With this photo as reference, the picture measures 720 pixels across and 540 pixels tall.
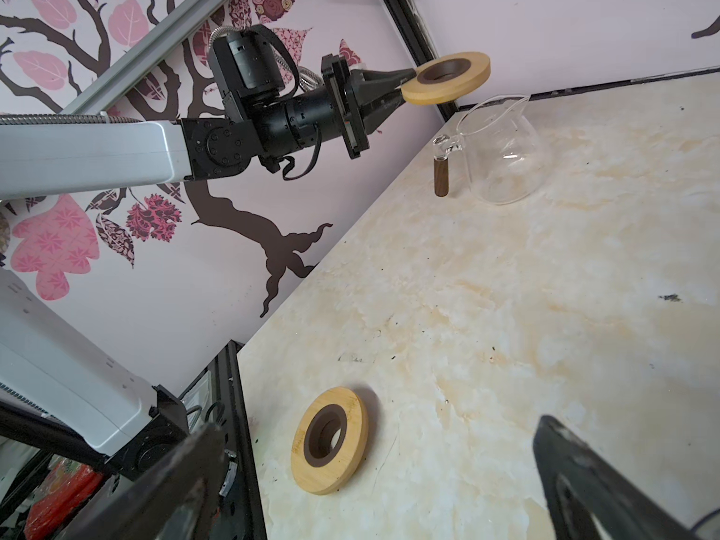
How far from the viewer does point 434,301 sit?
40.5 cm

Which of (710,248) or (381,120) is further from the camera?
(381,120)

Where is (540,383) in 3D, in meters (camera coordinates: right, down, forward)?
(0.157, 0.091, 0.270)

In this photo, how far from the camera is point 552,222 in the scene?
0.362 m

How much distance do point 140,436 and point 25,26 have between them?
56.3cm

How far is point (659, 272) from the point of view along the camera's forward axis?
260 millimetres

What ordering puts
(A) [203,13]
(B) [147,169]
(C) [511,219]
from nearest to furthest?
1. (B) [147,169]
2. (C) [511,219]
3. (A) [203,13]

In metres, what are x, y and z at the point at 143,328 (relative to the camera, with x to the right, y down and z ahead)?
(-0.421, 0.106, 0.648)

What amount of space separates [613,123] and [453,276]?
0.286 meters

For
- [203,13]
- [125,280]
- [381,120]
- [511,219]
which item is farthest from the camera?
[125,280]

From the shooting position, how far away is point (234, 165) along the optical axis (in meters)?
0.345

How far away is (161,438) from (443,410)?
11.75 inches

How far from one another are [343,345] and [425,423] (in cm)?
18.1

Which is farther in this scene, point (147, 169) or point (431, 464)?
point (147, 169)

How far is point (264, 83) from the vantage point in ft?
1.158

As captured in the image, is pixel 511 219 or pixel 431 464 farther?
pixel 511 219

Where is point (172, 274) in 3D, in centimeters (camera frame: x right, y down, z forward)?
(-36.4, 0.6, 64.1)

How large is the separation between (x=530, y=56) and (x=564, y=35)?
0.067 m

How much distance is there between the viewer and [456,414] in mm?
302

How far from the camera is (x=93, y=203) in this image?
0.558 metres

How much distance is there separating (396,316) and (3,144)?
0.407m

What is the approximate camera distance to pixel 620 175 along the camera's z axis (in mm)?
340

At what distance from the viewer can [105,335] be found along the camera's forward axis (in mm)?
624
